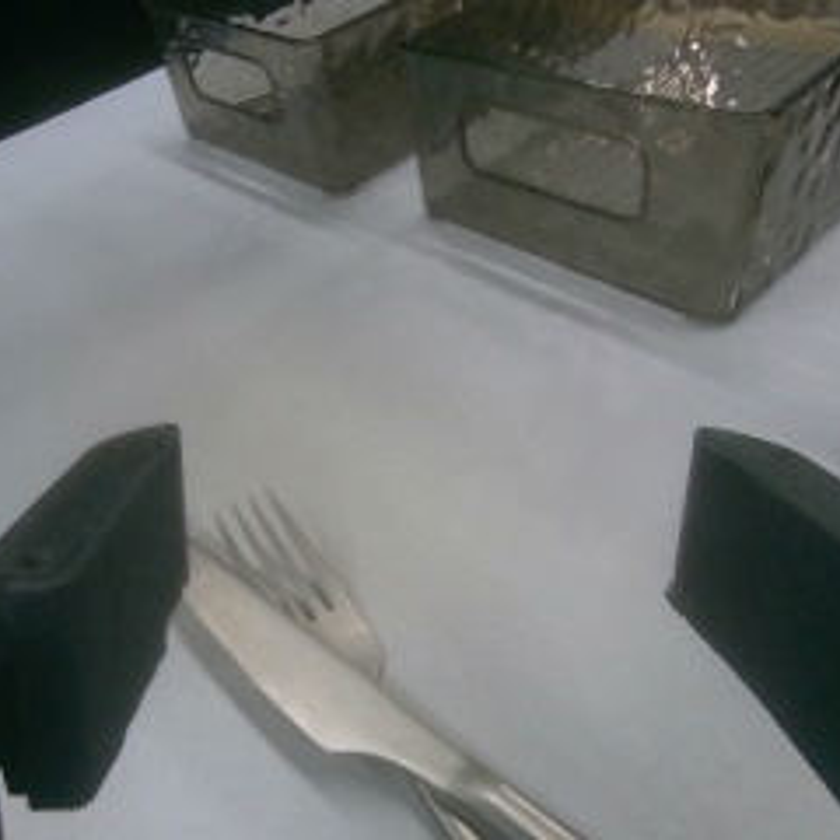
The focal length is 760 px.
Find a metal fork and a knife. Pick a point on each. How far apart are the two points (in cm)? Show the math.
Metal fork: at (285, 568), depth ≈ 22.6 cm
Knife: at (344, 712), depth ≈ 17.9 cm
Difference in the image plane ≈ 3.1 cm
Depth difference = 22.6 - 17.9 = 4.7 cm
Distance = sqrt(difference in the image plane^2 + depth difference^2) = sqrt(3.1^2 + 4.7^2) = 5.6 cm
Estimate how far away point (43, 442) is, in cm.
28.6
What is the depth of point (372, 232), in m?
0.351
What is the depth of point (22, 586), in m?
0.065
